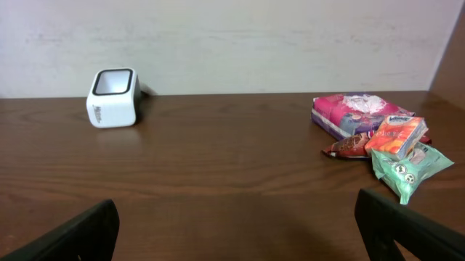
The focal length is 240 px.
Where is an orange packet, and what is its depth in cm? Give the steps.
Pixel: (399, 133)
Edges: (381, 123), (411, 148)
Size in the image = √((411 - 381)² + (148 - 123)²) = 39 px
Real size ≈ 5.5 cm
Distance from the camera = focal length · real size / size in the image = 240 · 5.5 / 39 = 33.8 cm
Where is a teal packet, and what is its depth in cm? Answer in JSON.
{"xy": [402, 173], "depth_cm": 30.7}
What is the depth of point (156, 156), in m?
0.40
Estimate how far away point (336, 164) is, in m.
0.38
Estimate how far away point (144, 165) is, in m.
0.38
